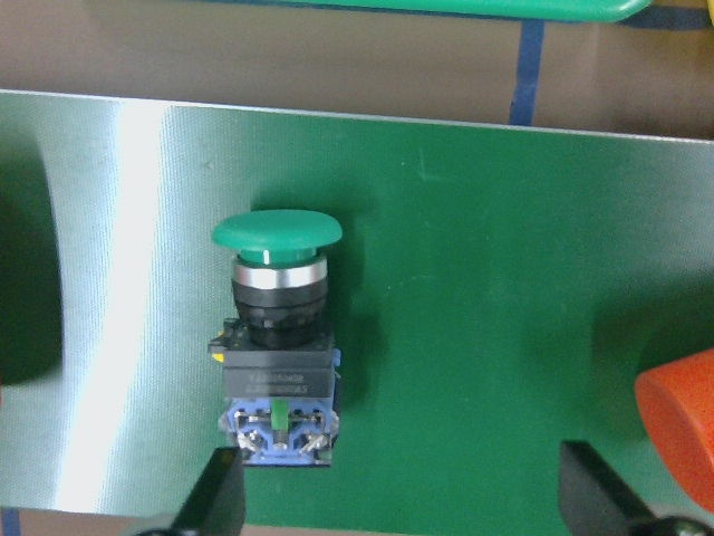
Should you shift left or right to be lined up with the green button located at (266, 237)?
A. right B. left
B. left
